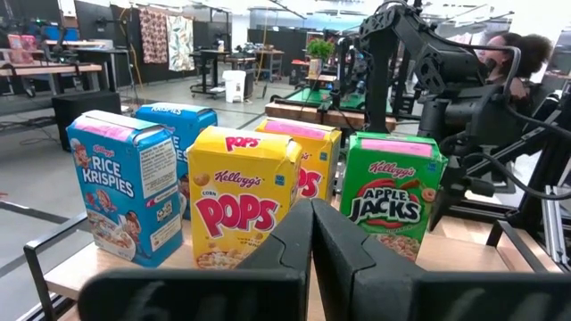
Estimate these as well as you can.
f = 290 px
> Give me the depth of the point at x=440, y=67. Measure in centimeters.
41.8 cm
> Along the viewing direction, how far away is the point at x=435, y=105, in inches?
17.0 in
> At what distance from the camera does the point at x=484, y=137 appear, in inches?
14.5 in
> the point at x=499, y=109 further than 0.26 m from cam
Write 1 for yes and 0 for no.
1
